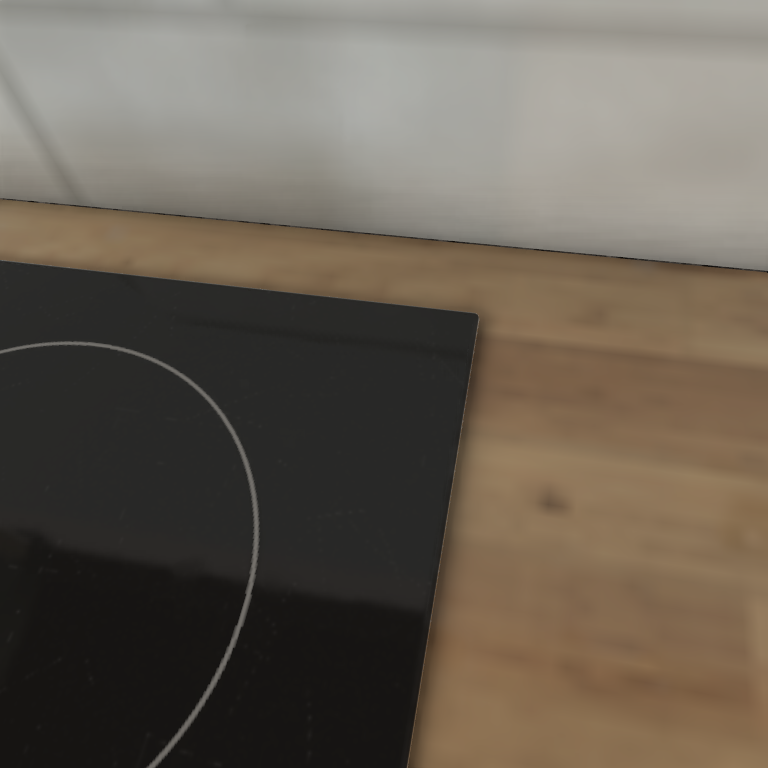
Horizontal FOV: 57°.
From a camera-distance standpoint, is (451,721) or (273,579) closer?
(451,721)

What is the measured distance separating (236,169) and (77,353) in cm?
9.9

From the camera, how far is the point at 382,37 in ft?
0.75

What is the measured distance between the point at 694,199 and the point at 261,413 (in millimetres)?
178

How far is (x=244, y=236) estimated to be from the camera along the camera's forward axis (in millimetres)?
314

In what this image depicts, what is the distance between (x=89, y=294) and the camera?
0.29m

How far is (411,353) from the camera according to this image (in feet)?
0.88

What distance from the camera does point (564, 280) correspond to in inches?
11.32

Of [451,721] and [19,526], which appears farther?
[19,526]

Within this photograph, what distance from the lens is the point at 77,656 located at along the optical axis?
217mm

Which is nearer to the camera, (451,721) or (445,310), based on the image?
(451,721)

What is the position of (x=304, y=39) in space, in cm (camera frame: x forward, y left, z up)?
(23.4, 2.7, 11.5)

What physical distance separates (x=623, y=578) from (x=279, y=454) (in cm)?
12.2

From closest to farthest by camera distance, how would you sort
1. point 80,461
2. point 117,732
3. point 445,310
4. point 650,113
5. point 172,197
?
point 117,732 < point 650,113 < point 80,461 < point 445,310 < point 172,197

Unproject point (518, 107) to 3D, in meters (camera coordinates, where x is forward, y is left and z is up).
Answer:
(0.240, -0.046, 0.095)

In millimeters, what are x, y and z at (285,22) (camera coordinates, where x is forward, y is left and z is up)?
(231, 32, 119)

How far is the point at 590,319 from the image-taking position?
276 mm

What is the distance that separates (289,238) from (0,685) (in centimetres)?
20.0

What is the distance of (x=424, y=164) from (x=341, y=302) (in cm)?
6.3

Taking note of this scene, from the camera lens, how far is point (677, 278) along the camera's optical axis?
28.4 cm

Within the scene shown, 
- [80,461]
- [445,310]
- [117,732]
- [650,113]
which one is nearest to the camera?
[117,732]

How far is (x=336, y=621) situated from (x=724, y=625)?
11.8 centimetres

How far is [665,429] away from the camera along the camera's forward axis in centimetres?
24.9
